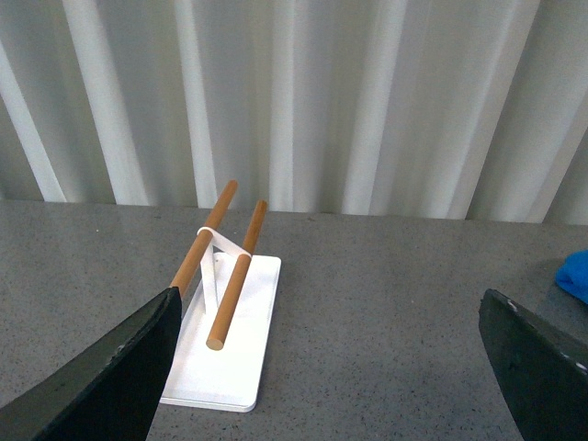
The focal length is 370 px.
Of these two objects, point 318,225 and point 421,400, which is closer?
point 421,400

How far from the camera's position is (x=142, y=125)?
62.9cm

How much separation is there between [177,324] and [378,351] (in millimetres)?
375

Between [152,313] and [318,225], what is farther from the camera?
[318,225]

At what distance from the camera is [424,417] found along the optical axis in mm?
361

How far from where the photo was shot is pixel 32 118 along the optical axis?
1.966 ft

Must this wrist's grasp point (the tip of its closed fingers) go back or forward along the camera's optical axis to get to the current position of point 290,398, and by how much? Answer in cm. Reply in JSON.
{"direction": "forward", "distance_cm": 27.1}

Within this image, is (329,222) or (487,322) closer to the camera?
(487,322)

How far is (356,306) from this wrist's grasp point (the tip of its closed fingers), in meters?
0.408

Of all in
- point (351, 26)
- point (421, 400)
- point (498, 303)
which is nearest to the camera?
point (498, 303)

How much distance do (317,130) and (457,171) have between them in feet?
0.849

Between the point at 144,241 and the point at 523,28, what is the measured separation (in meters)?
0.659

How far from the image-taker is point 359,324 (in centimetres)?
46.4

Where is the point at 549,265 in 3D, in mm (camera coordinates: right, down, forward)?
(417, 64, 592)

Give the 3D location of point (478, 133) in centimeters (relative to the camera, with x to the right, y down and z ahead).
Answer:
(30.5, -15.3, 60.4)

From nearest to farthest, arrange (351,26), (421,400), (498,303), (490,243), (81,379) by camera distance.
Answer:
(81,379), (498,303), (421,400), (351,26), (490,243)

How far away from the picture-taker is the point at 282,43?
53.4 centimetres

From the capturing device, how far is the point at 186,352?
1.364 ft

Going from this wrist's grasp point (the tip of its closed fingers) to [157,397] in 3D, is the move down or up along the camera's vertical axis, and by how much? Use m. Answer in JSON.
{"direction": "down", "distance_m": 0.020}

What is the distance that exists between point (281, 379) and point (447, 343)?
8.21 inches

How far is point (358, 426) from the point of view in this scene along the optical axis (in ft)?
1.149

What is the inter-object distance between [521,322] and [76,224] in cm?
71.4

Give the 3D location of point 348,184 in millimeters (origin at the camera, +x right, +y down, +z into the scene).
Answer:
(101, -77, 674)

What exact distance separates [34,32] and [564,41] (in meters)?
0.798

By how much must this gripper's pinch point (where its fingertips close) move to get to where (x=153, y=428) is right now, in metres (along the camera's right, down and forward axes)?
(-0.140, 0.169, 0.240)

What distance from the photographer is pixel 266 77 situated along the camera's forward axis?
0.579m

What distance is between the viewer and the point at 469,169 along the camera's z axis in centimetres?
64.5
